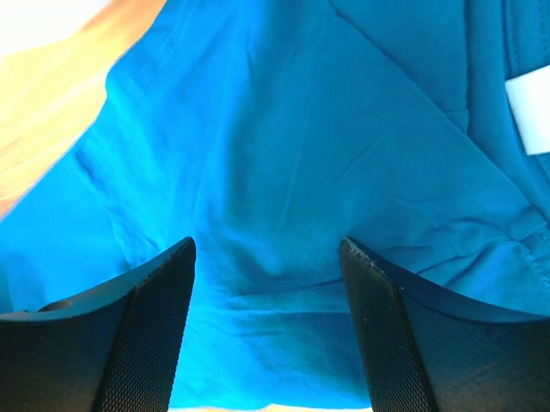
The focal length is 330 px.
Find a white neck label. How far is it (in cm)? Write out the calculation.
Pixel: (528, 90)
Edges: (527, 74), (527, 154)
Size in pixels = 154 - 74 = 80 px
Real size: about 2.5 cm
Depth = focal length * real size / size in pixels = 330 * 2.5 / 80 = 10.3 cm
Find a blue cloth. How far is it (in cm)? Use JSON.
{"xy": [268, 129], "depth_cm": 14.1}
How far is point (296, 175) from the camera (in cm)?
14.3
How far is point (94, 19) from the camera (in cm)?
16.5
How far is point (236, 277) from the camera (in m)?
0.166
